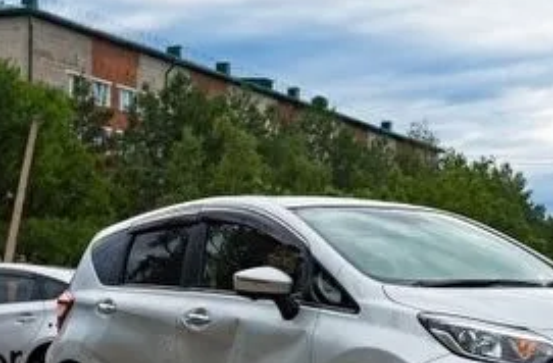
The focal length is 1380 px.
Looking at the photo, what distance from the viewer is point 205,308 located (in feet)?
25.1

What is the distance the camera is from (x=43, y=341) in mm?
13617

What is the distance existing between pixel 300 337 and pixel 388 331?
63 centimetres

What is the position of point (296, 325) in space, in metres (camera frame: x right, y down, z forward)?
(0.10, 0.73, 7.02)

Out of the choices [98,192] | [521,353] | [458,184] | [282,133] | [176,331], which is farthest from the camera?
[282,133]

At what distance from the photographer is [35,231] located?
168 feet

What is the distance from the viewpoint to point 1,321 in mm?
13921

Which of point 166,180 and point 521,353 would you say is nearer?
point 521,353

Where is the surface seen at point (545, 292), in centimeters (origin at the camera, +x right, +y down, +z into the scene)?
(133, 55, 677)

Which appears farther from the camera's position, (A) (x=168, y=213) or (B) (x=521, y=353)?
(A) (x=168, y=213)

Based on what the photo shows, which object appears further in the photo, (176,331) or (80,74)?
(80,74)

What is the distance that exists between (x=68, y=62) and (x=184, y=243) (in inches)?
2855

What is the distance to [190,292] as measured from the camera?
7.92 metres

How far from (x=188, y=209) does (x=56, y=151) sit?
46012 mm

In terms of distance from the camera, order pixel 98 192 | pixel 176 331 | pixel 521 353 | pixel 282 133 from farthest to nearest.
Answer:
1. pixel 282 133
2. pixel 98 192
3. pixel 176 331
4. pixel 521 353

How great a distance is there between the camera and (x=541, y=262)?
7710mm

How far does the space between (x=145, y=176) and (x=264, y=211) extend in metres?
56.8

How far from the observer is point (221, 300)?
7632 millimetres

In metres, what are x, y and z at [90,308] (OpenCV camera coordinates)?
(-1.17, 0.81, 8.69)

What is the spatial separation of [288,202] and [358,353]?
1.50m

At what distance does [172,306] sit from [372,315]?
67.0 inches

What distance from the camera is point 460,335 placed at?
6.24m

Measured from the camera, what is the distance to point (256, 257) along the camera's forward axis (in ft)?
25.0
